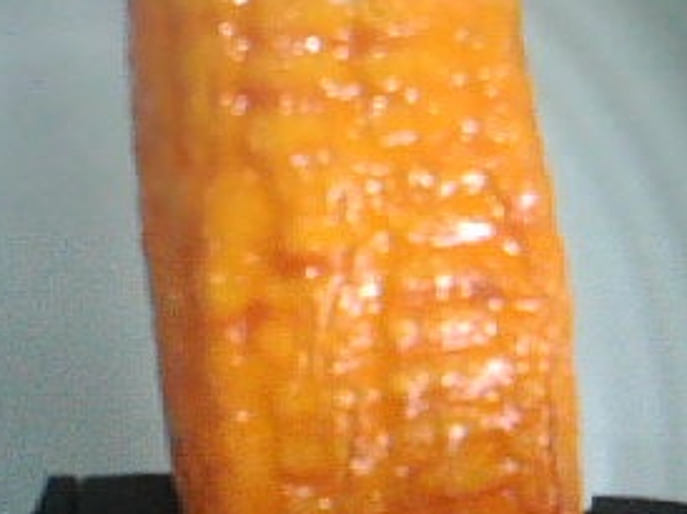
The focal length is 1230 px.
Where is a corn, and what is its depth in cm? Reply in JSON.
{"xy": [357, 269], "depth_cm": 9.0}
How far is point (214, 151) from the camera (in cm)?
9.1
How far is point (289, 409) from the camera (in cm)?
8.9
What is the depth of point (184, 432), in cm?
9.2
